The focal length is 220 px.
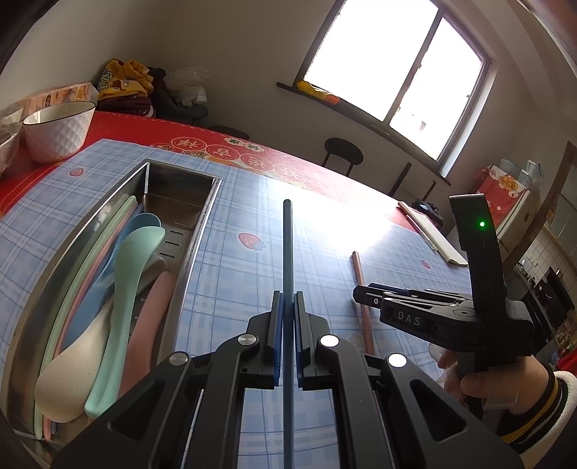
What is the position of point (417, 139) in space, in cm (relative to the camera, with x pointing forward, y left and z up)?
(139.4, -102.5, 79.2)

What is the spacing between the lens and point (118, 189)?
0.490 feet

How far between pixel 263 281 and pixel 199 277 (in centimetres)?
5.8

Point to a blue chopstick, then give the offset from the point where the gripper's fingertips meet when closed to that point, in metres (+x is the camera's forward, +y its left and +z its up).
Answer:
(287, 245), offset (-0.002, -0.001, 0.031)

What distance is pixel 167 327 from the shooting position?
92 mm

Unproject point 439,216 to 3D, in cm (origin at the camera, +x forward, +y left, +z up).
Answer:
(121.3, -100.8, 15.4)

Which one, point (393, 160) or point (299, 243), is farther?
point (393, 160)

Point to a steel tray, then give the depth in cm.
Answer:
(199, 229), 15.5 cm

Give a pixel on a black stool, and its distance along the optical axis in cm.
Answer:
(343, 152), 119.3 cm

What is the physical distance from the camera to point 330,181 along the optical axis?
1.675ft

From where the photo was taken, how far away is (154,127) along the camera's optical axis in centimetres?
39.0

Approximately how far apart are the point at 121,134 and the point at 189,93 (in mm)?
644

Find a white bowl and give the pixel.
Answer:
(58, 130)

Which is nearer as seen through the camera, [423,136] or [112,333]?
[112,333]

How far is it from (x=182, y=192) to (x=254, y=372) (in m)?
0.218

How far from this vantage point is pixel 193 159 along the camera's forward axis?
32.9cm

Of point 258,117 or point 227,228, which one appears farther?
point 258,117

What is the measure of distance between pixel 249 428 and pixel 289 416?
35mm

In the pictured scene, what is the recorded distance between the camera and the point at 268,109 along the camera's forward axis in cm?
106.8

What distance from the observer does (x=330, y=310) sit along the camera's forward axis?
0.202 m

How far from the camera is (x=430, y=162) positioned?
148.0 cm
